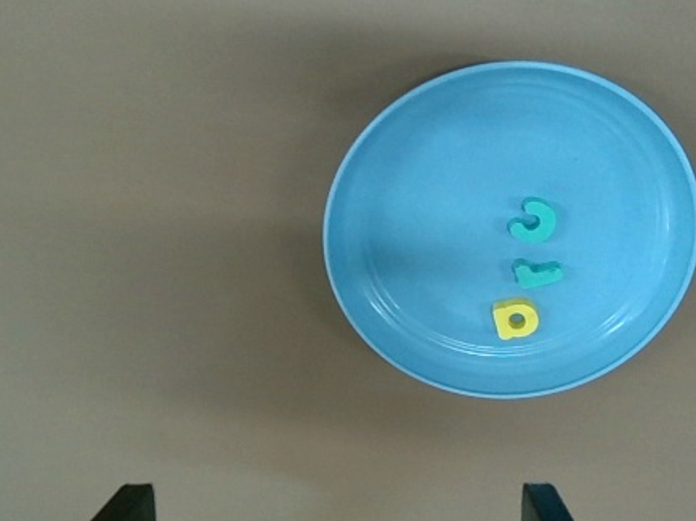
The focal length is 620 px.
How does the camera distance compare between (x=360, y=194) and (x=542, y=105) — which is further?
(x=360, y=194)

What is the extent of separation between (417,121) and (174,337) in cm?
21.4

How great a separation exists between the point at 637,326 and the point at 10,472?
1.530 ft

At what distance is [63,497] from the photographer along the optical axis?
0.50 meters

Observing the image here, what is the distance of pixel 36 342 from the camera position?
427 mm

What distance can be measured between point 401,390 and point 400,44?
0.22 meters

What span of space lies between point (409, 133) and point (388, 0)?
6.5 centimetres

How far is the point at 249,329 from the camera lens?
1.315ft

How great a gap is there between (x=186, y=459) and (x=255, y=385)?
0.304ft

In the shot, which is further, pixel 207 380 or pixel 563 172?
pixel 207 380

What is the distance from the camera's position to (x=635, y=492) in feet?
1.39

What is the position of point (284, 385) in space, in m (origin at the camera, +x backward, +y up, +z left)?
(-0.418, -0.084, 0.042)

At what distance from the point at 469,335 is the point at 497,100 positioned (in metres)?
0.14

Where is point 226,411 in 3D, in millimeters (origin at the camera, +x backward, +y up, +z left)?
(-434, -104, 83)

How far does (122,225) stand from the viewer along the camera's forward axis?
377 mm

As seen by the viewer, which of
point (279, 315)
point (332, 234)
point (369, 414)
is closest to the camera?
point (332, 234)

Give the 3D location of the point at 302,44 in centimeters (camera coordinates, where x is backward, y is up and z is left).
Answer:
(-31.6, 10.9, 2.3)

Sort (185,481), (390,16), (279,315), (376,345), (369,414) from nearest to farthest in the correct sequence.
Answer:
(390,16) → (376,345) → (279,315) → (369,414) → (185,481)

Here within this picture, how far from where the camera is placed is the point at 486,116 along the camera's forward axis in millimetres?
315

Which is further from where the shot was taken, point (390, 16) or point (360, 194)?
point (360, 194)

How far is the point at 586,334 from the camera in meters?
0.36

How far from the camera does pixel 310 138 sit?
0.34m

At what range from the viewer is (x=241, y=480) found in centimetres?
46.4
